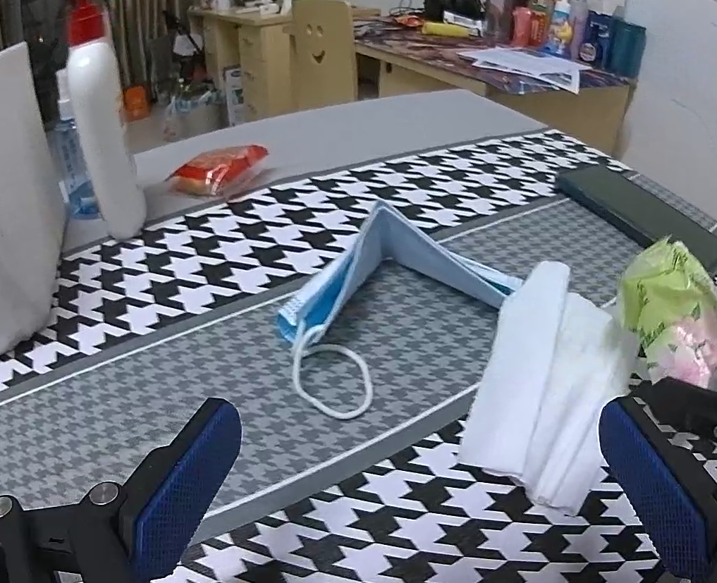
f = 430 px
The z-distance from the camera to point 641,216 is 29 cm.
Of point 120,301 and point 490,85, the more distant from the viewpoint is point 490,85.
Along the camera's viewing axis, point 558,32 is 88 cm out.
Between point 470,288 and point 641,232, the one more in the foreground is point 470,288.
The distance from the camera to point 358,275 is 22 cm.
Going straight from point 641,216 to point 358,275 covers 24 cm.
